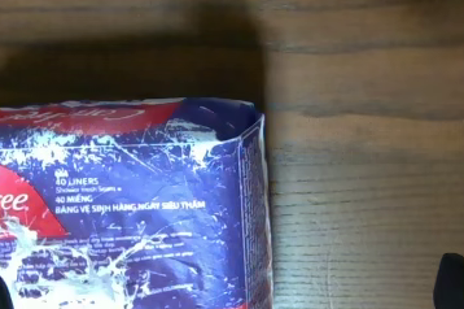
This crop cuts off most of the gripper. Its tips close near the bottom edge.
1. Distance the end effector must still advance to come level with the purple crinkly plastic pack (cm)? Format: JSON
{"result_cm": 4.3}
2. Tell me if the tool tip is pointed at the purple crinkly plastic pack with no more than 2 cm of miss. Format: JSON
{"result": false}
